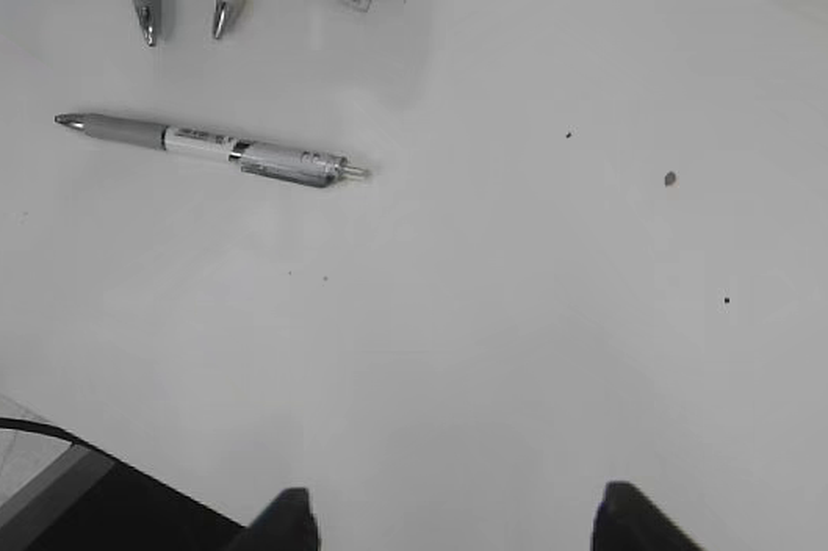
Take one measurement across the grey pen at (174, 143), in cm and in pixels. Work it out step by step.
Physical span: about 14.9 cm
Endpoints: (54, 121), (364, 178)
Span in the image = sqrt((364 - 54)^2 + (178 - 121)^2) = 315 px
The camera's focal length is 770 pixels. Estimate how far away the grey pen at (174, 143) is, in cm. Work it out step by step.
Distance = focal length * physical span / span in the image = 770 * 14.9 / 315 = 36.4 cm
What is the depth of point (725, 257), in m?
0.349
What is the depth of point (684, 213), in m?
0.351
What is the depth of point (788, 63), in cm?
34.7
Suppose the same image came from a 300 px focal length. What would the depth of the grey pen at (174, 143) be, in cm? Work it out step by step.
Distance = focal length * physical span / span in the image = 300 * 14.9 / 315 = 14.2 cm
